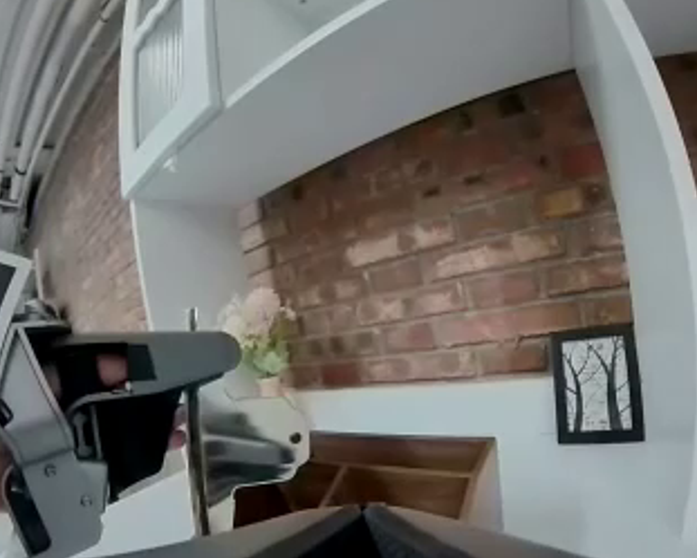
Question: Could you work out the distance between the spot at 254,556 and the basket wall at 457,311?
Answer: I can't tell, because I don't see any basket wall.

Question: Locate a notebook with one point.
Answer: I don't see any notebook in this image.

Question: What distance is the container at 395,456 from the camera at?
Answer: Around 24.5 cm

